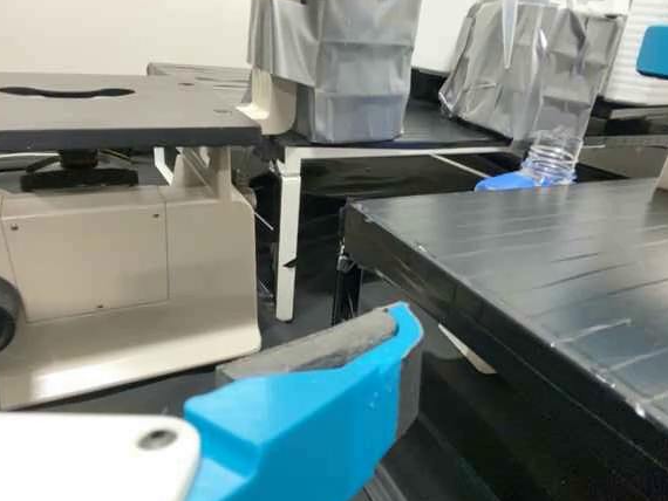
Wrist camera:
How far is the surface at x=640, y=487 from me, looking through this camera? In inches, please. It's about 5.7in away.
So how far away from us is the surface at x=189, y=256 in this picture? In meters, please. Looks like 0.361m.
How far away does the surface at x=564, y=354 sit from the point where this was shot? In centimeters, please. It's 16.4cm away.
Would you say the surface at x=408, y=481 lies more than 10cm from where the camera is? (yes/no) yes
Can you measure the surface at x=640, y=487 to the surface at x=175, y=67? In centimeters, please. Looks like 81.5cm.
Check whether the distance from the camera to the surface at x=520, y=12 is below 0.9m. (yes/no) yes
